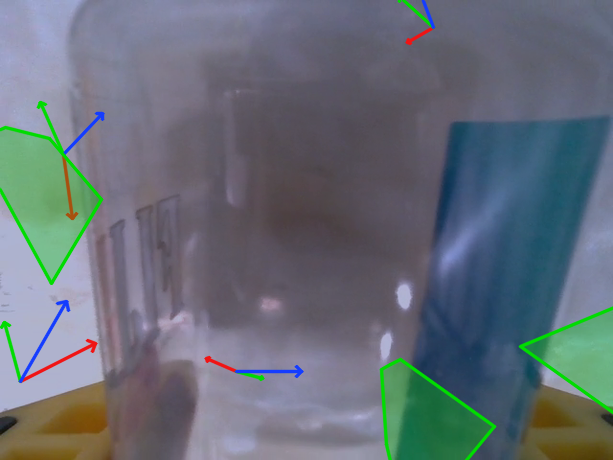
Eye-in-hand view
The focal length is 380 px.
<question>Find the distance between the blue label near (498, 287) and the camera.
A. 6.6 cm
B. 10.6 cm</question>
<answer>B</answer>
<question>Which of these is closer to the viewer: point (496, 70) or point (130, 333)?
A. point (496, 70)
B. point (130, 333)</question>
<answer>A</answer>
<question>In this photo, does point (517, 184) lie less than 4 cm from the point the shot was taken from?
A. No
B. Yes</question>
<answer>A</answer>
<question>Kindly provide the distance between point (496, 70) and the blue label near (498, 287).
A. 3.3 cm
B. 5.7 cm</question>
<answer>B</answer>
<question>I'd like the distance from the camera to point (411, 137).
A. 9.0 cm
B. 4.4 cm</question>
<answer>A</answer>
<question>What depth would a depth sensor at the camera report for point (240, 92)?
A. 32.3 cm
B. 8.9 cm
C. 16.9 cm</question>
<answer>B</answer>
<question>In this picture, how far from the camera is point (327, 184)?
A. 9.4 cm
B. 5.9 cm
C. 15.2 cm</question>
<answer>A</answer>
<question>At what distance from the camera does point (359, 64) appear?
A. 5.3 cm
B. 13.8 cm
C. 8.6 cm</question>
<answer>C</answer>
